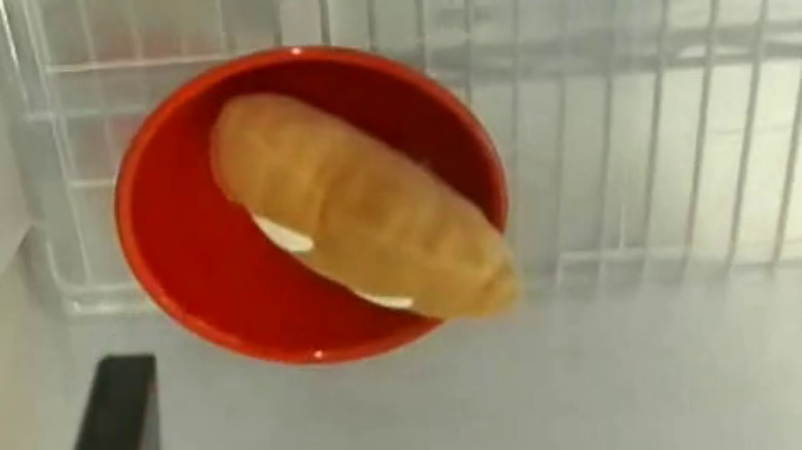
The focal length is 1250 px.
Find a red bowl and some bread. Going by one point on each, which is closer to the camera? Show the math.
Red bowl: pixel (222, 278), depth: about 55.6 cm
Bread: pixel (352, 207), depth: about 49.2 cm
Depths: 49.2 < 55.6
Closer: bread
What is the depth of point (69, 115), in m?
0.557
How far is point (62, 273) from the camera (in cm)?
61.2
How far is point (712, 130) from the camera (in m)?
0.547
